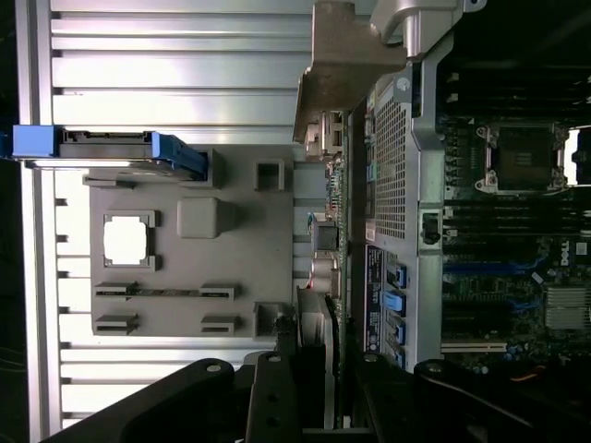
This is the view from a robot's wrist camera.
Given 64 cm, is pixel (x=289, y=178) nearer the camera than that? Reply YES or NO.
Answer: YES
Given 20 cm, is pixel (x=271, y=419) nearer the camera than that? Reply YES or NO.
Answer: YES
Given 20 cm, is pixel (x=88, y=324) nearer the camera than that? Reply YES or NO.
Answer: NO
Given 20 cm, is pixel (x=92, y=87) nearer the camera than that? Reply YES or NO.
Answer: NO
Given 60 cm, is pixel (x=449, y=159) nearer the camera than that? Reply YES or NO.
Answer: YES
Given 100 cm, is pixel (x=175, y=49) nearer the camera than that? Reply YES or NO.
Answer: YES
